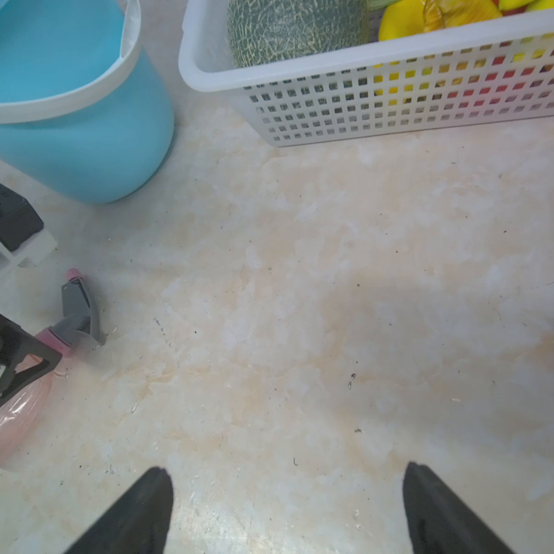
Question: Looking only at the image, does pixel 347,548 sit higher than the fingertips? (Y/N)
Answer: N.

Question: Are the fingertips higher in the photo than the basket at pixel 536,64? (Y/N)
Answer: N.

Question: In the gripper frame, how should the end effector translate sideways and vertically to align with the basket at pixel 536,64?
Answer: 15.5 centimeters right, 12.1 centimeters up.

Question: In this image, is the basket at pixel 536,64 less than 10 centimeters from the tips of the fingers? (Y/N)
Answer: N.

